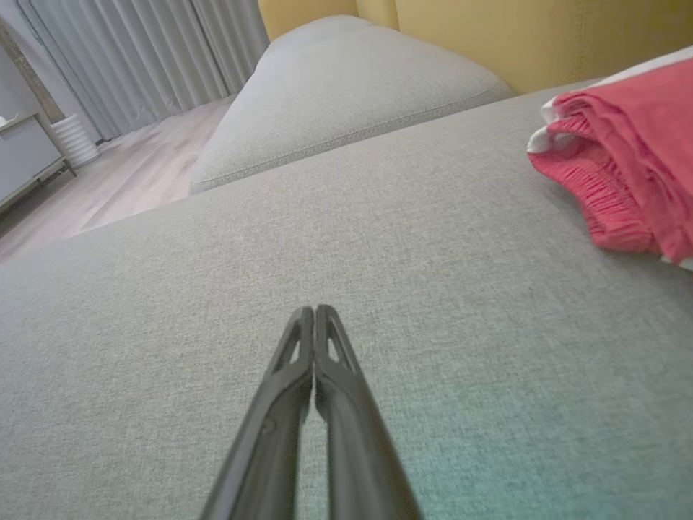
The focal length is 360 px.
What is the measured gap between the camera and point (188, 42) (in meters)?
3.145

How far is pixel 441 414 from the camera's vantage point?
136 millimetres

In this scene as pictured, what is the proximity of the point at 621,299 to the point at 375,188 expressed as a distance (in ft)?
0.551

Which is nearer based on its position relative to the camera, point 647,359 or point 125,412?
point 647,359

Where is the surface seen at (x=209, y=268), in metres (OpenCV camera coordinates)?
(-0.096, 0.006, 0.242)

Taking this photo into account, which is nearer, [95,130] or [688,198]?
[688,198]

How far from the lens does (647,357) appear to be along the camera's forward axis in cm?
13.7

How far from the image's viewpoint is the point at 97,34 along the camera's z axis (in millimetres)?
3009

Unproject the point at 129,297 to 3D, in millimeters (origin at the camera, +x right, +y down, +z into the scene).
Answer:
(-155, 27, 238)

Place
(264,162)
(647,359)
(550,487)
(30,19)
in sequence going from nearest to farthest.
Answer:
1. (550,487)
2. (647,359)
3. (264,162)
4. (30,19)

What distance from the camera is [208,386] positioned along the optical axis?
6.48 inches

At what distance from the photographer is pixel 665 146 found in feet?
0.496

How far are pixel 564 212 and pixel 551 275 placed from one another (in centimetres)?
5.2

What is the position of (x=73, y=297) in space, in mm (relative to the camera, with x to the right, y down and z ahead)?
(-219, 30, 262)

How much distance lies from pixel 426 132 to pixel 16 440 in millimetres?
388

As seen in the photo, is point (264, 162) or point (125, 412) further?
point (264, 162)

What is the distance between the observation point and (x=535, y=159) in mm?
223

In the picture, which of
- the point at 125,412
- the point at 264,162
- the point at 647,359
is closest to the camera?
the point at 647,359

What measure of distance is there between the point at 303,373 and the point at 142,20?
157.98 inches

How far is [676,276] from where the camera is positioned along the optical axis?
161mm

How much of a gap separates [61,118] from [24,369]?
3.536 metres

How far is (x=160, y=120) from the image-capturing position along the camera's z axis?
3.448 m

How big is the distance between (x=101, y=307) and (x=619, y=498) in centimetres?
29.5
